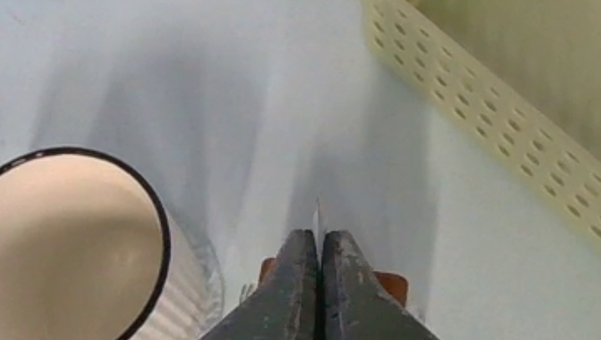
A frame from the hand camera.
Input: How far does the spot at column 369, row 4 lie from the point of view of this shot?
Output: 14 in
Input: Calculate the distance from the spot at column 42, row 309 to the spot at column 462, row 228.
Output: 8 in
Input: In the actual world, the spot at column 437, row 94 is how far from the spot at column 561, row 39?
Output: 3 in
